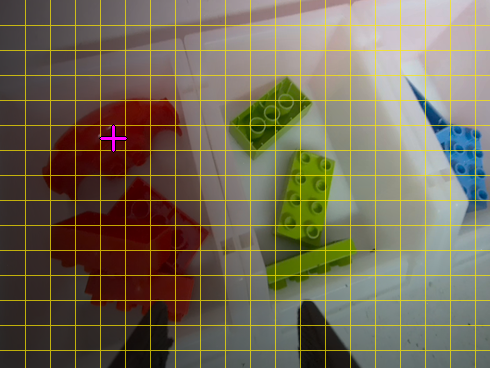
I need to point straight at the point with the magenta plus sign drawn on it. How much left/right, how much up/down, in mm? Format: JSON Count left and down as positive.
{"left_mm": 75, "down_mm": -8}
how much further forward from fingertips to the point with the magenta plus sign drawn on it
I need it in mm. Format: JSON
{"value_mm": 115}
